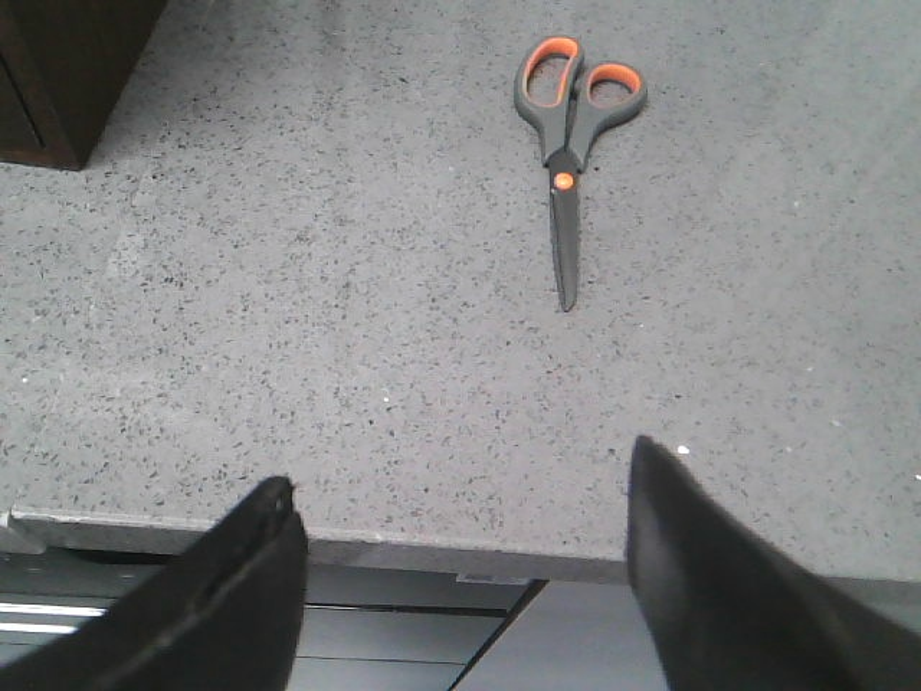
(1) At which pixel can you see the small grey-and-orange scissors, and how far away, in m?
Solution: column 572, row 151, 0.394 m
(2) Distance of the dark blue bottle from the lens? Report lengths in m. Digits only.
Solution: Not in view.
